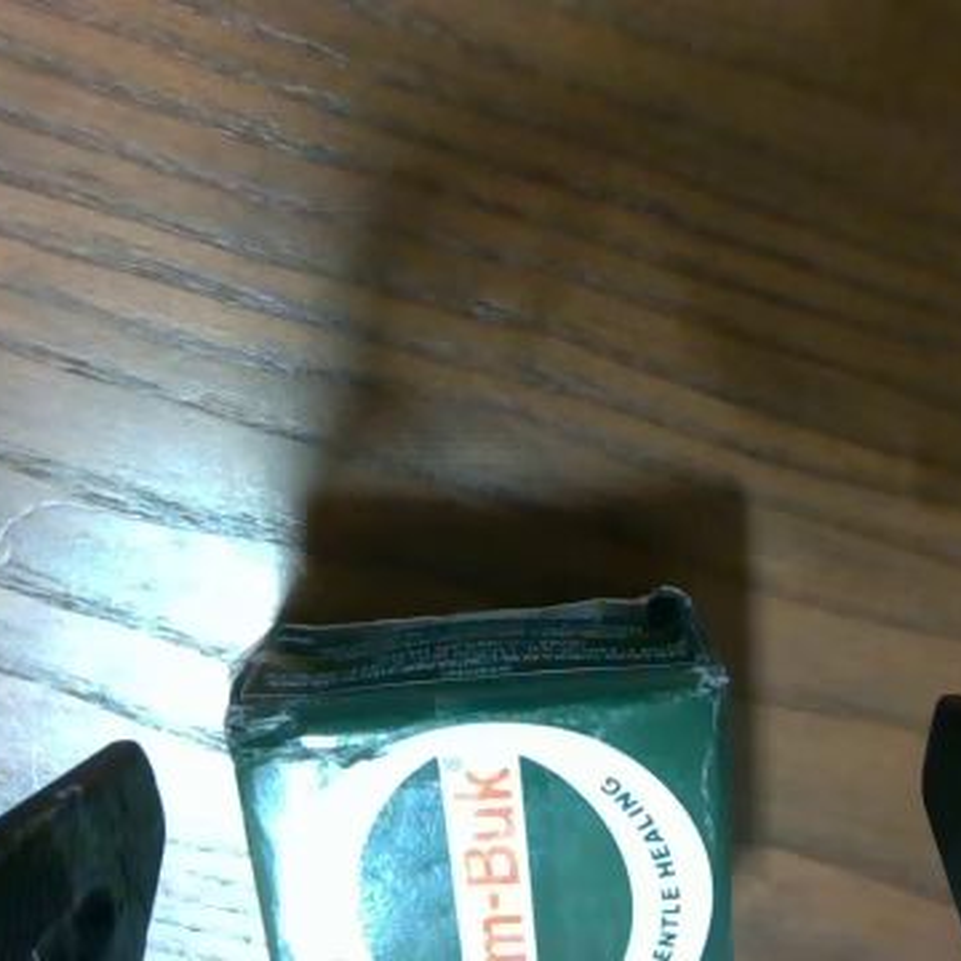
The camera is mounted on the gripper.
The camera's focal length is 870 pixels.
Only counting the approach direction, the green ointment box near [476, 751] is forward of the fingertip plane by 0.9cm.
